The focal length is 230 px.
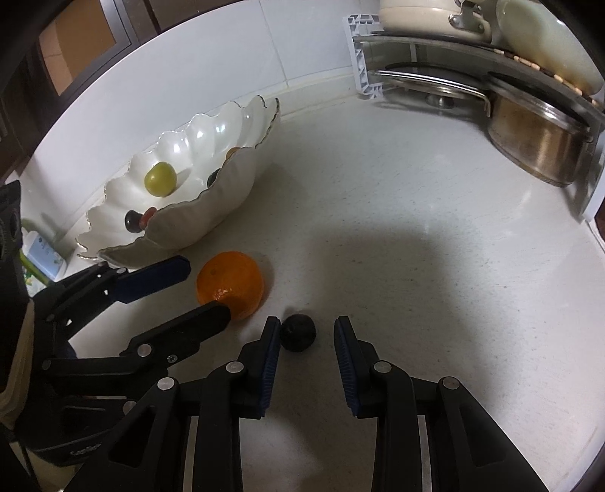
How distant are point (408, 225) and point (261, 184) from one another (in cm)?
15.6

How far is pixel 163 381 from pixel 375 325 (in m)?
0.11

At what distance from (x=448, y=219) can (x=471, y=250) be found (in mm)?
32

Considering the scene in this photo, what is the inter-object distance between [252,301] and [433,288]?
11.2 centimetres

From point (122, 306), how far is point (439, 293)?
0.28 metres

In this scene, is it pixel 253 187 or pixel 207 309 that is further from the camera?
pixel 253 187

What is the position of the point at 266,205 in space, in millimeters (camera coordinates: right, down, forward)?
(-37, -51, 213)

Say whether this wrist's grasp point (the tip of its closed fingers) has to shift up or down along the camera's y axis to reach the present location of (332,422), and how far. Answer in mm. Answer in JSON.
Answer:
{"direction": "down", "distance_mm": 48}

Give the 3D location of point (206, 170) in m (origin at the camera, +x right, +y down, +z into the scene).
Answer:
(-0.135, -0.123, 0.282)

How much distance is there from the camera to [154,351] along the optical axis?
0.08 meters

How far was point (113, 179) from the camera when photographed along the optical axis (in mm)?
250

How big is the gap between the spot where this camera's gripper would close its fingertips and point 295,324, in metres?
0.008

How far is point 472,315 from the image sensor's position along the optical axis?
112 mm

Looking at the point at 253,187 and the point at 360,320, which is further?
the point at 253,187

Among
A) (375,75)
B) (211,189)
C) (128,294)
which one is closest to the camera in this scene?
(128,294)

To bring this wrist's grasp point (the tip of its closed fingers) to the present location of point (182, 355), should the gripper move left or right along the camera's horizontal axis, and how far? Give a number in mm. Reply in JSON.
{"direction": "left", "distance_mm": 56}

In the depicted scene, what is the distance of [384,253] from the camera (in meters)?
0.15

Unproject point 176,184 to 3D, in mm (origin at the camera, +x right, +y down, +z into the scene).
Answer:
(-184, -109, 285)

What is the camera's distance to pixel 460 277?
0.13m

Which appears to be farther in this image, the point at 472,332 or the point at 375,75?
the point at 375,75

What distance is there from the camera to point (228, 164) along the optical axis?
13.9 centimetres

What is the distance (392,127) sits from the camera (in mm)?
259

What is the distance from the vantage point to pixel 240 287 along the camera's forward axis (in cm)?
13.1

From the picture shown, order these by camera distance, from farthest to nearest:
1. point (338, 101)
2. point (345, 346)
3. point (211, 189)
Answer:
point (338, 101) → point (211, 189) → point (345, 346)

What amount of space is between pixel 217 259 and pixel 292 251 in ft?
0.19

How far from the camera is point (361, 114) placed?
30.1 centimetres

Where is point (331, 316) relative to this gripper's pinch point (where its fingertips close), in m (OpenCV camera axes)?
(0.014, -0.003, 0.008)
